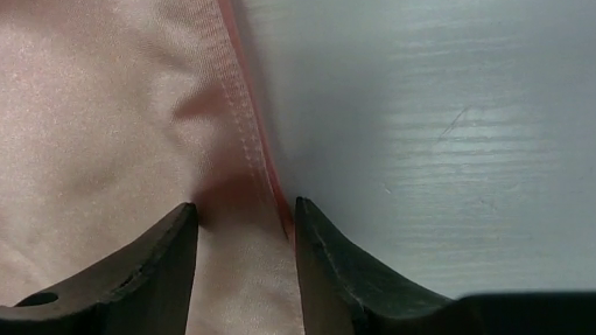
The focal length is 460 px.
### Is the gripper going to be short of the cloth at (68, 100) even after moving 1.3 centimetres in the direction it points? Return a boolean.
True

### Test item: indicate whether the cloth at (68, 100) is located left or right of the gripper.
Left.

